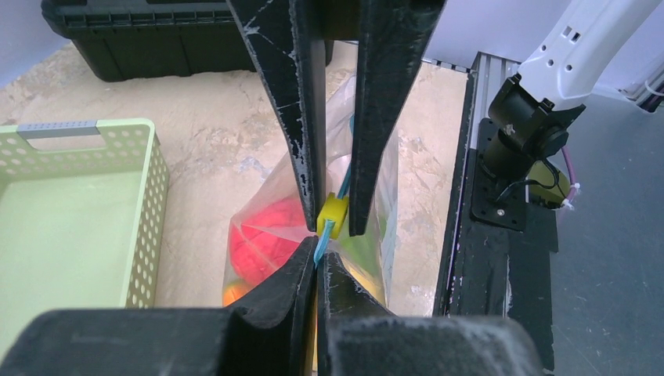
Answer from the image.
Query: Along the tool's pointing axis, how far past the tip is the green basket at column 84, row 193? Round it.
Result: 0.20 m or so.
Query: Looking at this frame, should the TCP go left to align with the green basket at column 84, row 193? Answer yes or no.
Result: yes
